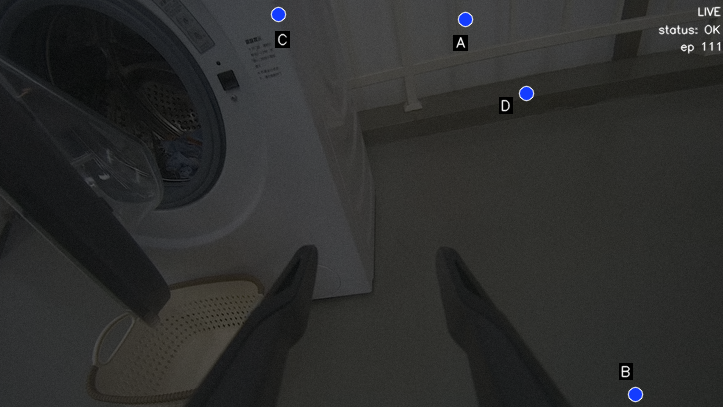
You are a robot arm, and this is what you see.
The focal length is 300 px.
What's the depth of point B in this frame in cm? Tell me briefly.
35.1 cm, roughly.
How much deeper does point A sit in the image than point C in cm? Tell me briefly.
About 65.6 cm.
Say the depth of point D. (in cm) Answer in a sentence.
I'd estimate 101.2 cm.
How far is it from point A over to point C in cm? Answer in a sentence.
That's roughly 89.1 cm.
